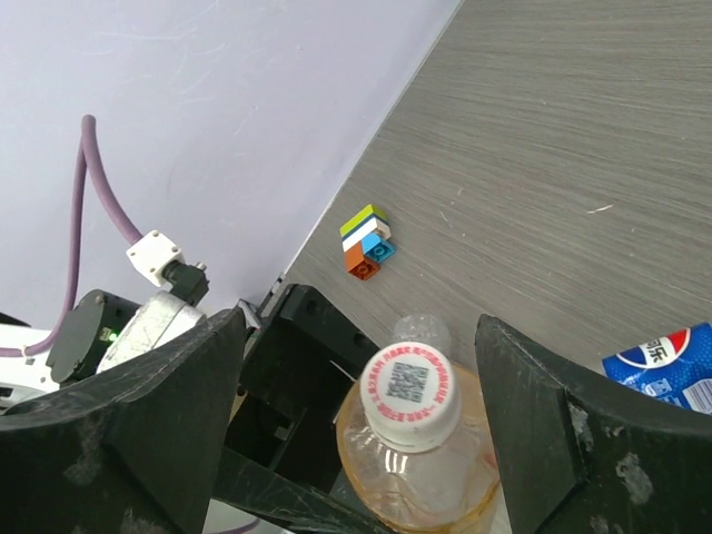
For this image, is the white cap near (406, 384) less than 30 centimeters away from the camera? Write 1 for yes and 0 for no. 1
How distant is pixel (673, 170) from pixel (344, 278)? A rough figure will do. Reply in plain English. Just about 43 centimeters.
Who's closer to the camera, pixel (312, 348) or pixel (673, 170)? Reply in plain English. Should be pixel (312, 348).
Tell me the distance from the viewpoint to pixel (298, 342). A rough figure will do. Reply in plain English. The depth is 26 centimeters.
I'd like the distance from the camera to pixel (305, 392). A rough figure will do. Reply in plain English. The depth is 27 centimeters.
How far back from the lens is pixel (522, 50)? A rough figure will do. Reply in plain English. Close to 64 centimeters.
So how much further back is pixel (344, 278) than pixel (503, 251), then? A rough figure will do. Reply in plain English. 18 centimeters behind.
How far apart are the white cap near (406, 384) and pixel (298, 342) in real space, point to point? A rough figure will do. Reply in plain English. My estimate is 13 centimeters.
